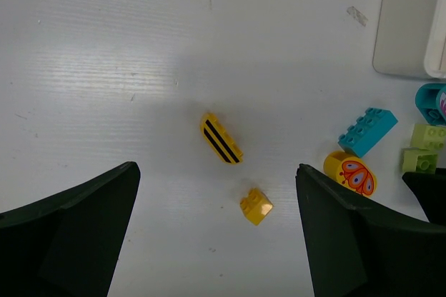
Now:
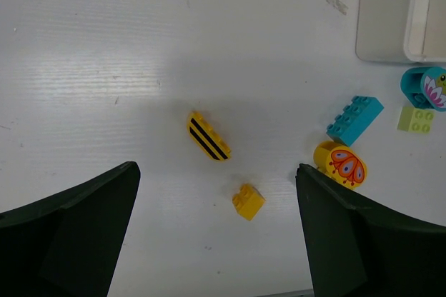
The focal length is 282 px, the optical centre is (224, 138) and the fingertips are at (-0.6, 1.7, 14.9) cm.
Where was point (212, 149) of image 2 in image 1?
[224, 151]
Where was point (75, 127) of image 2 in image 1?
[90, 121]
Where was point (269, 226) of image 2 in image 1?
[275, 232]
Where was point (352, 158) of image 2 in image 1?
[363, 170]
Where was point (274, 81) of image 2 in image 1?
[289, 88]
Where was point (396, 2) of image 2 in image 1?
[419, 18]
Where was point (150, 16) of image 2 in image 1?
[172, 15]
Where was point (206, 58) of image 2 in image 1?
[224, 60]
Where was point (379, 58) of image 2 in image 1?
[396, 72]
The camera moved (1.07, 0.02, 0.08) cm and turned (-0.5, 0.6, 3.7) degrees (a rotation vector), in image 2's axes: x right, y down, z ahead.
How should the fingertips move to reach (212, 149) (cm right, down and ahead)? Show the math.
Match in image 1: (224, 151)
Lens distortion: small
With the camera's turn undone = (224, 151) rotated by (0.5, -0.6, -3.7) degrees = (222, 149)
Disparity in x = 222 − 212 = 10 px
Pixels from centre = 222 − 224 = -2 px
Depth = (focal length × move right − pixels from centre × move ahead) / disparity = (282 × 1.07 − (-2) × 0.08) / 10 = (301.74 − (-0.16)) / 10 = 301.9 / 10 = 30.2 cm
Right of the camera = (x − centre x) × depth / focal length = (212 − 224) × 30.2 / 282 = -1.3 cm
Down from the camera = (y − centre y) × depth / focal length = (149 − 138) × 30.2 / 282 = 1.2 cm
Offset = (right, down, depth) − fingertips = (-1.3, 1.2, 30.2) − (-0.6, 1.7, 14.9) = (-0.7, -0.5, 15.3) cm
Is that point where the fingertips would close? no
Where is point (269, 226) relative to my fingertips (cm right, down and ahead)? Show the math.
Match in image 1: (275, 232)
Lens distortion: small
With the camera's turn undone = (275, 232) rotated by (0.5, -0.6, -3.7) degrees = (278, 226)
Disparity in x = 278 − 269 = 9 px, too small to triangulate
Depth ≈ 36.9 cm
Right of the camera = (x − centre x) × depth / focal length = (269 − 224) × 36.9 / 282 = 5.9 cm
Down from the camera = (y − centre y) × depth / focal length = (226 − 138) × 36.9 / 282 = 11.5 cm
Offset = (right, down, depth) − fingertips = (5.9, 11.5, 36.9) − (-0.6, 1.7, 14.9) = (6.5, 9.8, 22.0) cm
Is that point where the fingertips would close? no
